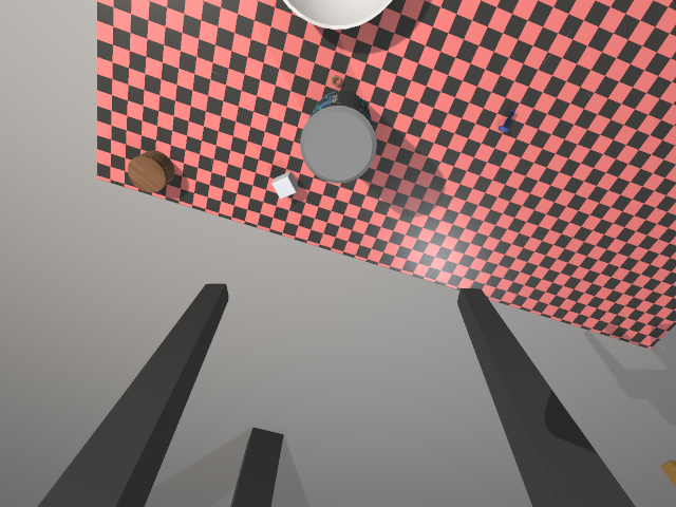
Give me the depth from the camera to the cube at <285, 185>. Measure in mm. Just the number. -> 434
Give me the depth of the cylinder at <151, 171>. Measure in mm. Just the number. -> 426
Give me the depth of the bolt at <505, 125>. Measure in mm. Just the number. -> 406
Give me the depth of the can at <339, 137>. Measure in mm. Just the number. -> 307
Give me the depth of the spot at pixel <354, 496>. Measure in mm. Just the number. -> 2484
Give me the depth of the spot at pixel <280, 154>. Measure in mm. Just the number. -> 438
